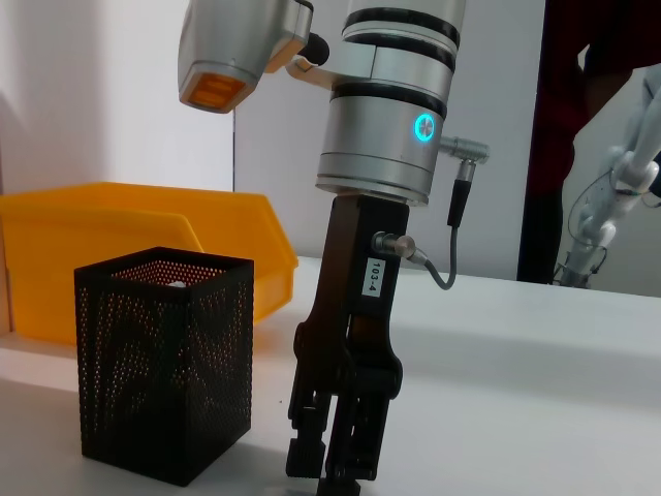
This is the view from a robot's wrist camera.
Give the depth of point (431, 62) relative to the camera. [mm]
It's 287 mm away.
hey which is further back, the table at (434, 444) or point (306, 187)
Point (306, 187) is deeper.
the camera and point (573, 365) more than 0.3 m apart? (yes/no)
yes
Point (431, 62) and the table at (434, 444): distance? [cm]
approx 22.8 cm
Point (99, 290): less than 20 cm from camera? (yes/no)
no
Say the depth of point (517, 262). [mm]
Approximately 827 mm.
